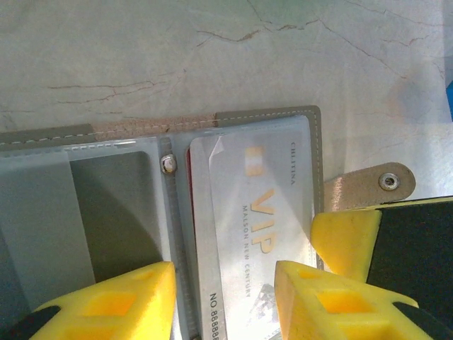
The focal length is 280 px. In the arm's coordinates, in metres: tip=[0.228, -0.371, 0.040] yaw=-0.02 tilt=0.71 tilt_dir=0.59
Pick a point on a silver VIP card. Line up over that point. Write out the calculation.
Silver VIP card: at (255, 227)
Where the gripper would land: (207, 265)
Error right in the image: about 0.023 m
Error up in the image: about 0.010 m
Image right, in the arm's axes = (cos(yaw), sin(yaw)) = (cos(-0.02), sin(-0.02)) = (1.000, -0.020)
Image up, in the arm's axes = (-sin(yaw), cos(yaw)) = (0.020, 1.000)
Move = error right * image right + error up * image up = 0.023 * (1.000, -0.020) + 0.010 * (0.020, 1.000) = (0.023, 0.010) m
New position = tip + move = (0.228, -0.371) + (0.023, 0.010) = (0.251, -0.361) m
Length of the move = sqrt(0.023^2 + 0.010^2) = 0.025 m
Lined up already (within 0.02 m)? 0.025 >= 0.02, so no
